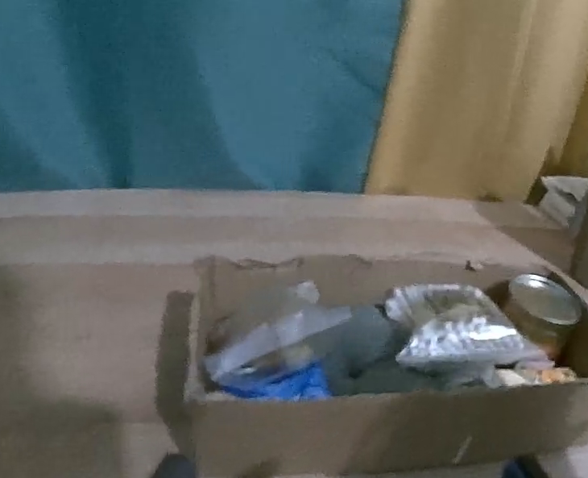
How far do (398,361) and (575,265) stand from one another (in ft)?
1.030

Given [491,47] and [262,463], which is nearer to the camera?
[262,463]

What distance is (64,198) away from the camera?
1.724ft

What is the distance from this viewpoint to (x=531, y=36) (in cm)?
49.2

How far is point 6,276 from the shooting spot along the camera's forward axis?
15.17 inches

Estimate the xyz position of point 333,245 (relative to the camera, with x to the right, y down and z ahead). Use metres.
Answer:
(0.038, 0.006, 0.472)

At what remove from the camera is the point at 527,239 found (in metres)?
0.537

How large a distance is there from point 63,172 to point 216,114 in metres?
0.189

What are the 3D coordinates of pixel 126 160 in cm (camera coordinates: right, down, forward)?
(-19.0, -9.4, 53.7)

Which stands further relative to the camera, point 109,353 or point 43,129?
point 43,129

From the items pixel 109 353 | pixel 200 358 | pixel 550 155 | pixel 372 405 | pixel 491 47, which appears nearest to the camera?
pixel 372 405

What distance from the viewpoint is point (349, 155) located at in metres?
0.573

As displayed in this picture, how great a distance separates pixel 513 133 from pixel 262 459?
516mm

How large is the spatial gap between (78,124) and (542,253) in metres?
0.532

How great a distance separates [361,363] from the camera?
0.923ft

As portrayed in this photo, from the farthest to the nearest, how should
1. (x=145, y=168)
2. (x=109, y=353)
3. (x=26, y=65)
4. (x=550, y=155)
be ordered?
(x=550, y=155) > (x=145, y=168) > (x=26, y=65) > (x=109, y=353)

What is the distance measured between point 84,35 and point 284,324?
388 mm

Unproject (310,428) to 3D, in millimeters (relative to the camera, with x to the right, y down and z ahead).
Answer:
(7, 86, 214)

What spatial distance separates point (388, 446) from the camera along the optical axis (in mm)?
231

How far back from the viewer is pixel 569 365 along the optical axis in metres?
0.299

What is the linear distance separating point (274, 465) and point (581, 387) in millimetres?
169

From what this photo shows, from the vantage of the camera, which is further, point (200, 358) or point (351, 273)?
point (351, 273)

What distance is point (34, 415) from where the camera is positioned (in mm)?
260
